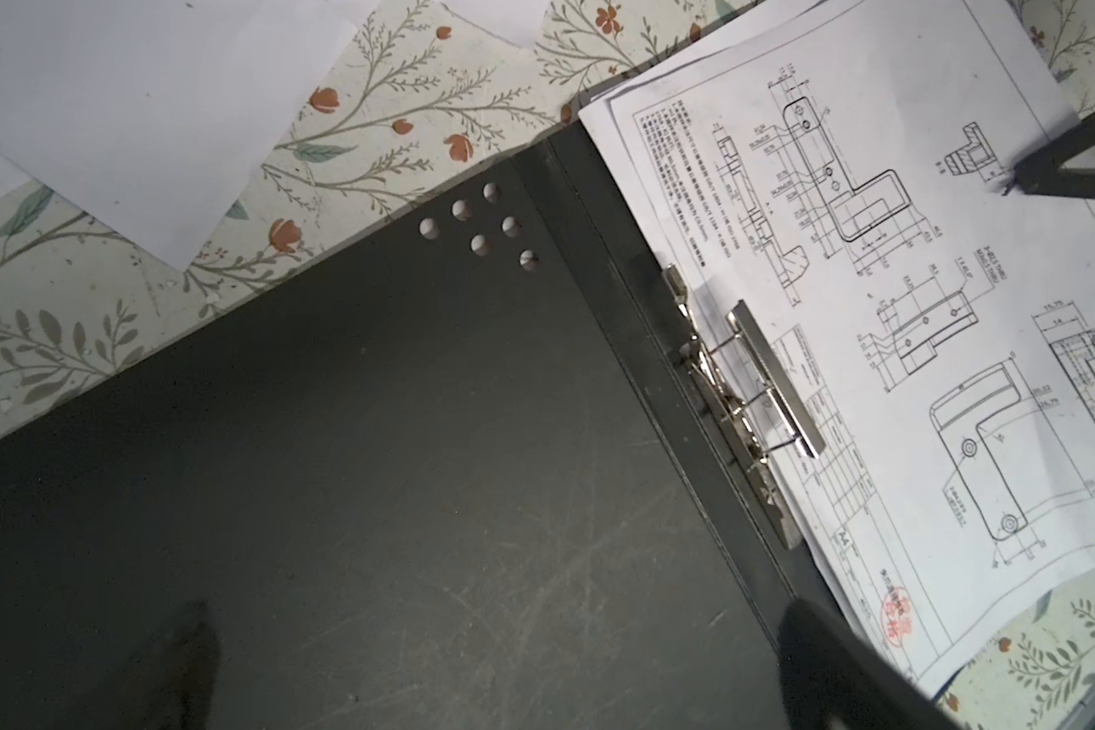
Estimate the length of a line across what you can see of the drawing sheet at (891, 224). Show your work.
Actual span ~ 31.6 cm
Endpoints: (785, 25), (1079, 573)
Span in pixels = sqrt((1079 - 785)**2 + (573 - 25)**2) = 622 px
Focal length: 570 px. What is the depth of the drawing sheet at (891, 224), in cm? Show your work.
Distance = focal length * actual span / span in pixels = 570 * 31.6 / 622 = 29.0 cm
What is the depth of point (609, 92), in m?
0.257
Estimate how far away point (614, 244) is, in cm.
24.9
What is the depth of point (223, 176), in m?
0.207
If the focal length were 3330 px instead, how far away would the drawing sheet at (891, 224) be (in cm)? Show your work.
Distance = focal length * actual span / span in pixels = 3330 * 31.6 / 622 = 169.2 cm
